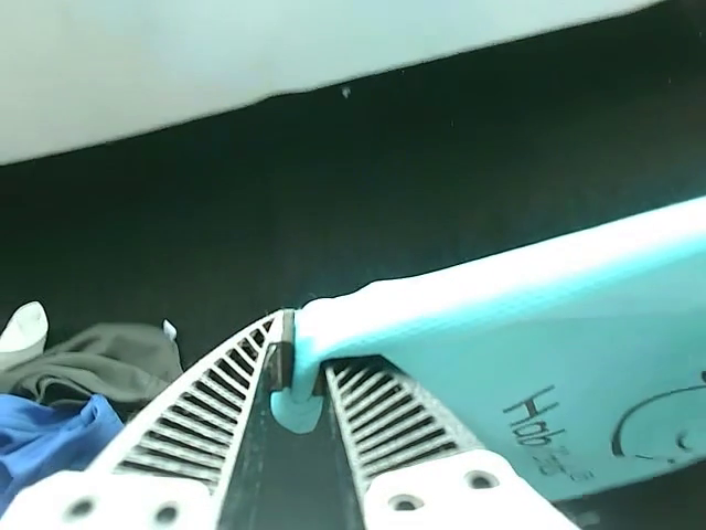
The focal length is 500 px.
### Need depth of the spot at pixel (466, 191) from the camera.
About 0.516 metres.

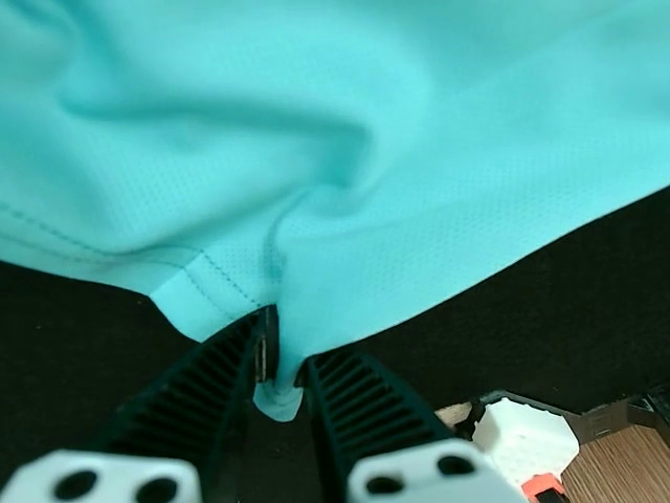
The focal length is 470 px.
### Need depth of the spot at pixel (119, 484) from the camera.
About 0.068 metres.

